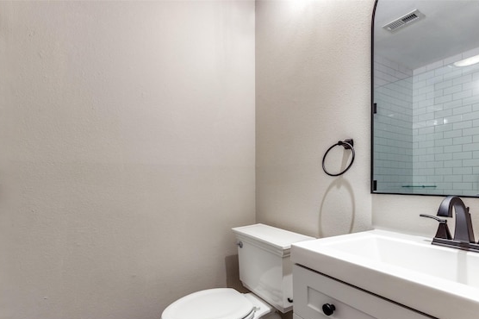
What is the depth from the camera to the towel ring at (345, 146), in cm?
115.0
